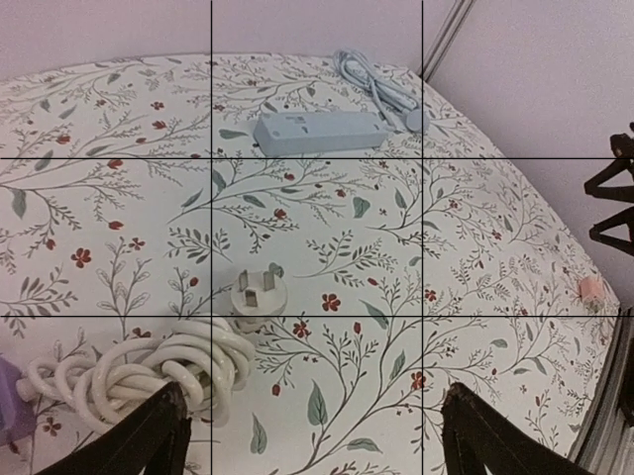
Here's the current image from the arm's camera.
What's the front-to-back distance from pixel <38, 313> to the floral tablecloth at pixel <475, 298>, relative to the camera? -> That's about 14.7 cm.
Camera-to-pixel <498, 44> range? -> 59.3 cm, roughly.
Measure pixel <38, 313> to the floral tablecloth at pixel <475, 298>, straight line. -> They're about 38.8 cm apart.
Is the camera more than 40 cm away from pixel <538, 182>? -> Yes.
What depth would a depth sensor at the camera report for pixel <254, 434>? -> 18.4 cm, roughly.
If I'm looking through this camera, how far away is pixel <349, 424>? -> Pixel <349, 424> sits about 20.7 cm away.
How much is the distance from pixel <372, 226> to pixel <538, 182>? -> Around 51.3 cm.
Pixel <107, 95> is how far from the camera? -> Its depth is about 33.1 cm.
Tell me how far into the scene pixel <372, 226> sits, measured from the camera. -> I'd say 33.6 cm.
